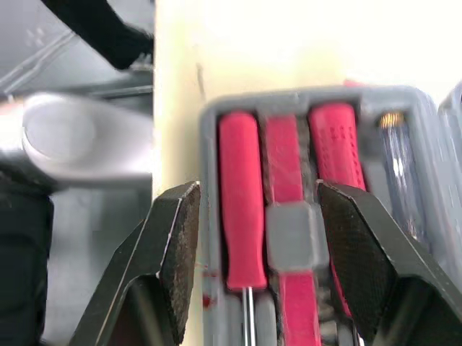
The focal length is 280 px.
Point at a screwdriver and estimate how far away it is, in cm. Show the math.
Pixel: (242, 212)
Edge pixels: (224, 229), (263, 227)
Size in pixels = √((263 − 224)² + (229 − 227)²) = 39 px
Physical size ≈ 1.9 cm
Distance from the camera = focal length × physical size ÷ size in pixels = 280 × 1.9 ÷ 39 = 13.6 cm
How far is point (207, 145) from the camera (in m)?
0.147
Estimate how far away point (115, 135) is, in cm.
28.2
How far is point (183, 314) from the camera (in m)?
0.072
